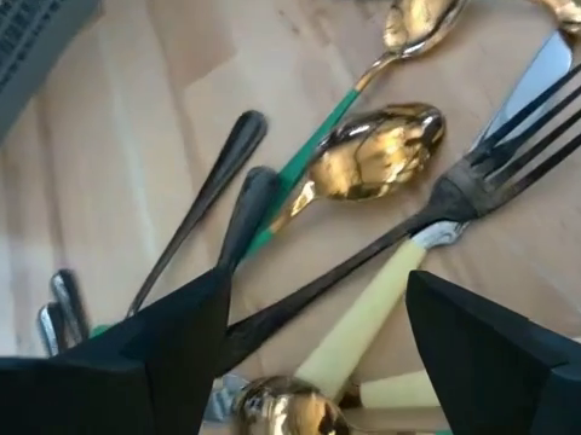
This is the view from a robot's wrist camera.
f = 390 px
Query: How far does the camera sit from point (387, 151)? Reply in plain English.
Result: The depth is 6.8 inches.
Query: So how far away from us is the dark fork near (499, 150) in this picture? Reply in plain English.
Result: Depth: 6.5 inches.
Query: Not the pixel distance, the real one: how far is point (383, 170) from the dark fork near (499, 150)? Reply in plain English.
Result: They're about 1.9 inches apart.
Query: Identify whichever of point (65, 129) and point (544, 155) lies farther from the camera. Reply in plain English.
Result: Probably point (65, 129).
